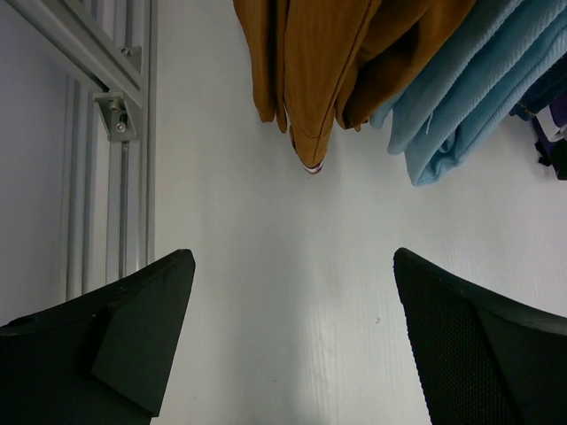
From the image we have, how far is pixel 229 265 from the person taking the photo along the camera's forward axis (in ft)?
1.357

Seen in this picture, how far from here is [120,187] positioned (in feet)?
1.329

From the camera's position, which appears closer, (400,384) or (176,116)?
(400,384)

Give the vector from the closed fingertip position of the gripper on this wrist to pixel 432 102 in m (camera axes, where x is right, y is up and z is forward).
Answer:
(0.082, 0.083, 0.048)

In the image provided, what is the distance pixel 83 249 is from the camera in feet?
1.403

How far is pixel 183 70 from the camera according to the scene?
18.00 inches

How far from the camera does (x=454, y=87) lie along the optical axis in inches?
7.32

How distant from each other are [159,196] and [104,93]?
130mm

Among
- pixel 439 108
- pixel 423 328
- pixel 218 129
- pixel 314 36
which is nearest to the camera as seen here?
pixel 423 328

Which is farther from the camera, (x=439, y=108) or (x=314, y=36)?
(x=439, y=108)

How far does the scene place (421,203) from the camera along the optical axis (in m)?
0.419

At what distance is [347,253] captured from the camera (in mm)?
411

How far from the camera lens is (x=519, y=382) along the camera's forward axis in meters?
0.065

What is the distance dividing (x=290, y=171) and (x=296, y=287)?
0.141 metres

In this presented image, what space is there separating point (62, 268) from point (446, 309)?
470mm

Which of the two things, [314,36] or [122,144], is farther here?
[122,144]

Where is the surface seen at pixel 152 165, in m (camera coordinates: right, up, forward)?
(-0.169, 0.060, 0.431)

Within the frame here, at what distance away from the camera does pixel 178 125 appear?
1.459 feet

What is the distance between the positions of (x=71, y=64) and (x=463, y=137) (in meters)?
0.346

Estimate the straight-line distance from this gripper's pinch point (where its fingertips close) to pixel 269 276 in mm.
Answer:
267

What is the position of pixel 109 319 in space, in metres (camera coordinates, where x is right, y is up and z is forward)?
(-0.044, -0.026, 0.085)

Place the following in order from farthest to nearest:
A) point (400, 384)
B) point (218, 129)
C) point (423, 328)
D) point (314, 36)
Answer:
point (218, 129) → point (400, 384) → point (314, 36) → point (423, 328)

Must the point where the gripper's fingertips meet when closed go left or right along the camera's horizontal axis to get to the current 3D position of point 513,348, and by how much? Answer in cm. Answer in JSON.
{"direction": "right", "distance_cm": 4.3}

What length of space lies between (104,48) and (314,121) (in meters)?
0.249

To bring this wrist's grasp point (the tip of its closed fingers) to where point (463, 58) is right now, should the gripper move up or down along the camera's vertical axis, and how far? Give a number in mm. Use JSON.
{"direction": "up", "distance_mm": 91}

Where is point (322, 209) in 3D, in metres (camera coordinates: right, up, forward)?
(0.042, 0.004, 0.421)

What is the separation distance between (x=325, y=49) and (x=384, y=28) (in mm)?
27
